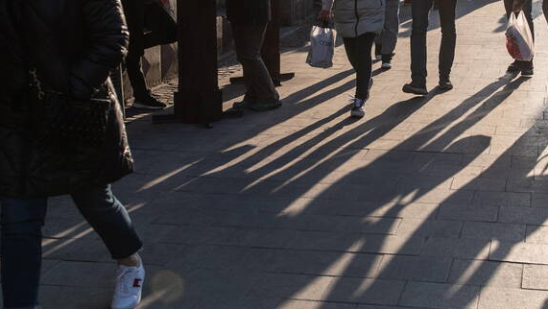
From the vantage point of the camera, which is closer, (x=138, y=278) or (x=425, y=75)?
(x=138, y=278)

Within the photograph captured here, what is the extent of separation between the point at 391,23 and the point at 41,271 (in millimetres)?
6542

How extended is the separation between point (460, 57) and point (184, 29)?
4104mm

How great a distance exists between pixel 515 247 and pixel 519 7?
4052mm

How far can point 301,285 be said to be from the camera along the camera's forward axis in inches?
188

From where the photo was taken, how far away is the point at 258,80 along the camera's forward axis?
28.7 feet

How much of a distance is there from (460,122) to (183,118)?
6.95 ft

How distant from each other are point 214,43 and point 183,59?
263 mm

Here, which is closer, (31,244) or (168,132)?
(31,244)

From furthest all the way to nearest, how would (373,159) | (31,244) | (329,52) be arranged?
(329,52), (373,159), (31,244)

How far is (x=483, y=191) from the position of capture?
20.3ft

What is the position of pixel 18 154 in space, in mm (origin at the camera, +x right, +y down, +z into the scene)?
(-917, -1, 3952)

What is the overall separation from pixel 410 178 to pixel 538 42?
21.5ft

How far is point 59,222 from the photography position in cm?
589

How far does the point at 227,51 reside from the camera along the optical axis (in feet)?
39.3

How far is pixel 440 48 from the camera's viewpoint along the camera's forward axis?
9.40m

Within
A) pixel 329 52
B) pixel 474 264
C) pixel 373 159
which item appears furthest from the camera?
pixel 329 52

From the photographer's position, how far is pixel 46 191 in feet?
13.1

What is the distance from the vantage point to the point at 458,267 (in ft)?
16.2

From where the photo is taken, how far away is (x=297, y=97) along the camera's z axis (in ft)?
30.7

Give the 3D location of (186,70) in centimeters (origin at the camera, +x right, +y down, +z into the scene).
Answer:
(-67, -64, 827)

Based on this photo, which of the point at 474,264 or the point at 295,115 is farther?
the point at 295,115

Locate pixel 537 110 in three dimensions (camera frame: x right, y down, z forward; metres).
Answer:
(2.11, -0.34, 8.46)
